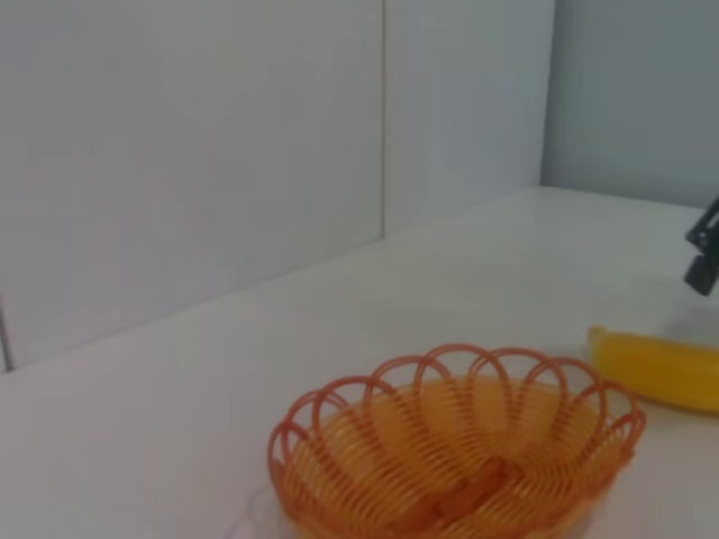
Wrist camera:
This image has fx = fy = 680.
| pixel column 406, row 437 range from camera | 32.9 cm |
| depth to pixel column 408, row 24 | 66.4 cm |
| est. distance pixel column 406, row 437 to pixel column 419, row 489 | 2.9 cm |
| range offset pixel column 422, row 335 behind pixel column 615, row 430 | 18.7 cm |
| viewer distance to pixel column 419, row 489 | 30.7 cm |
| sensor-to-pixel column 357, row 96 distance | 63.3 cm |
